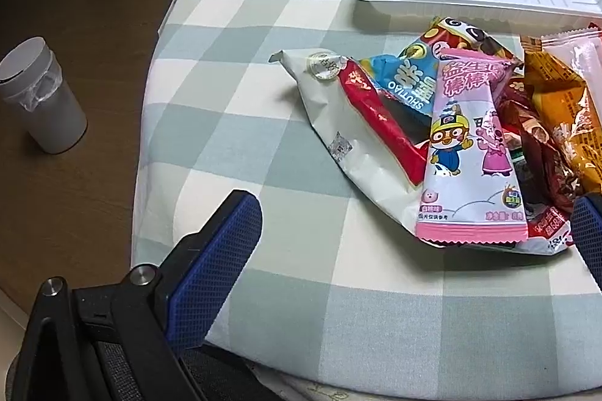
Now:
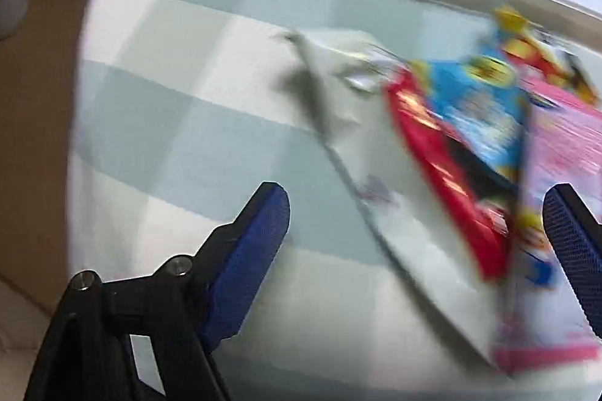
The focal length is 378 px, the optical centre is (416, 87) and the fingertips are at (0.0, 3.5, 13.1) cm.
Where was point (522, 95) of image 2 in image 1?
[435, 60]
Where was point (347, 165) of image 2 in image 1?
[323, 133]
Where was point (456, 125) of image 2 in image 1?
[390, 89]
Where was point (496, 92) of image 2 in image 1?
[418, 63]
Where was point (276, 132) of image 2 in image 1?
[278, 125]
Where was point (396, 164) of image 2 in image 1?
[352, 122]
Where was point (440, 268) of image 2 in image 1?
[385, 184]
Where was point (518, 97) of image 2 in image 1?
[433, 63]
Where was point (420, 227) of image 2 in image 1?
[370, 159]
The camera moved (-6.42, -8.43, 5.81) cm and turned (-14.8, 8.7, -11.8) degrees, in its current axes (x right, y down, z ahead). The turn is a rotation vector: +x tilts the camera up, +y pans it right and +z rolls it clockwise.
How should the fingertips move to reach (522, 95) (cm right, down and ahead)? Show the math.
Match in image 1: (435, 60)
Lens distortion: small
With the camera's turn undone = (435, 60) rotated by (14.8, -8.7, 11.8) degrees = (393, -43)
Shift in y = -43 - 95 = -138 px
Pixels from centre = -43 - 87 = -130 px
Depth = (focal length · move down - pixels from centre · move ahead) / shift = (378 · (-8.43) - (-130) · 5.81) / (-138) = (-3186.54 - (-755.3)) / (-138) = -2431.24 / (-138) = 17.6 cm
Right of the camera = (x - centre x) · depth / focal length = (522 - 416) · 17.6 / 378 = 4.9 cm
Down from the camera = (y - centre y) · depth / focal length = (95 - 87) · 17.6 / 378 = 0.4 cm
Offset = (right, down, depth) - fingertips = (4.9, 0.4, 17.6) - (0.0, 3.5, 13.1) = (4.9, -3.1, 4.5) cm
Would closing now pinch that exact spot? no
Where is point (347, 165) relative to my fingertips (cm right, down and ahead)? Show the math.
Match in image 1: (323, 133)
Lens distortion: small
With the camera's turn undone = (323, 133) rotated by (14.8, -8.7, 11.8) degrees = (261, 8)
Shift in y = 8 - 165 = -157 px
Pixels from centre = 8 - 87 = -79 px
Depth = (focal length · move down - pixels from centre · move ahead) / shift = (378 · (-8.43) - (-79) · 5.81) / (-157) = (-3186.54 - (-458.99)) / (-157) = -2727.55 / (-157) = 17.4 cm
Right of the camera ≈ -3.3 cm
Down from the camera ≈ 3.7 cm
Offset = (right, down, depth) - fingertips = (-3.3, 3.7, 17.4) - (0.0, 3.5, 13.1) = (-3.3, 0.2, 4.3) cm
Would closing now pinch that exact spot? no
